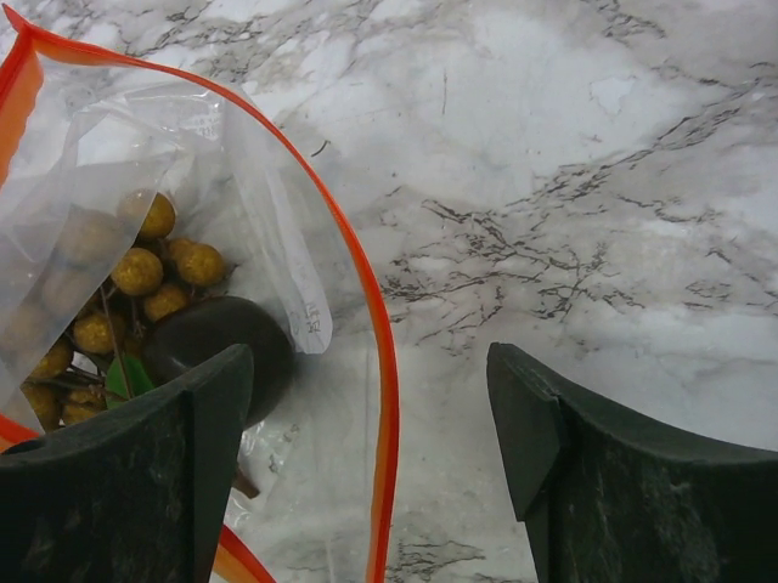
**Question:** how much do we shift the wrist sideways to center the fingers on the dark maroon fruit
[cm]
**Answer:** left by 7.6 cm

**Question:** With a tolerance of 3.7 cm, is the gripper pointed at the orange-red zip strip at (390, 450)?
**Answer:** nope

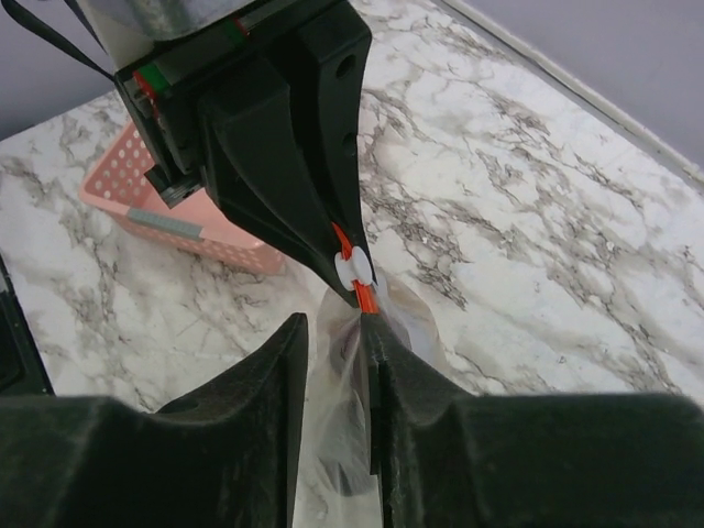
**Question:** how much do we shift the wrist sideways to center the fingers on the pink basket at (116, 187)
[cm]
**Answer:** left by 24.8 cm

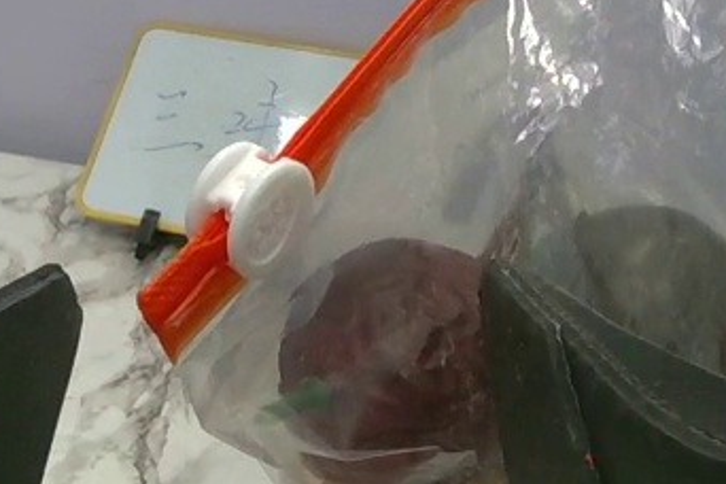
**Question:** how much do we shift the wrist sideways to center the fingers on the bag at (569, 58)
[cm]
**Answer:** right by 5.8 cm

